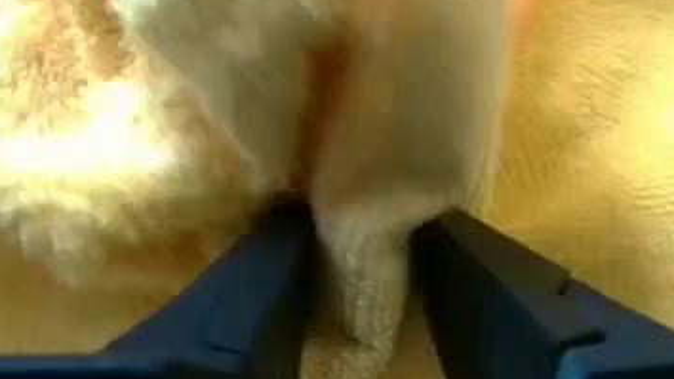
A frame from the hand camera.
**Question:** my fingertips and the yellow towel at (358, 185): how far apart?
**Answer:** approx. 1.9 centimetres

